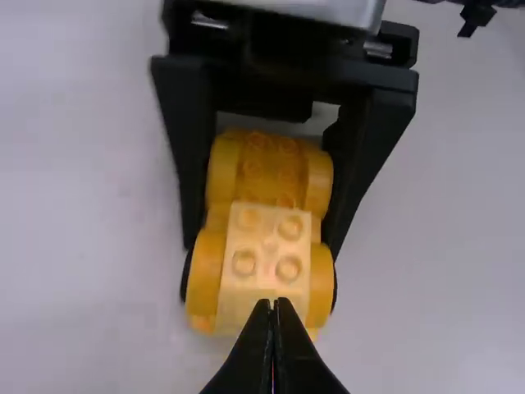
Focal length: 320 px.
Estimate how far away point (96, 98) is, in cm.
18.1
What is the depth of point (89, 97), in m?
0.180
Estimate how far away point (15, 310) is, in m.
0.131
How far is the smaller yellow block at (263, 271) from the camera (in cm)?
12.0
